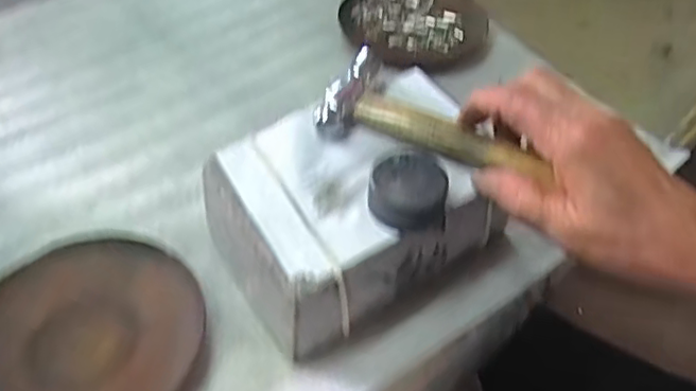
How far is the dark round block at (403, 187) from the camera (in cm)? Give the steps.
Edge pixels: (367, 192), (448, 192)
Actual size ≈ 3.9 cm
Apparent size = 448 - 367 = 81 px
Focal length ≈ 700 px
Depth = focal length × actual size / apparent size = 700 × 3.9 / 81 = 33.7 cm
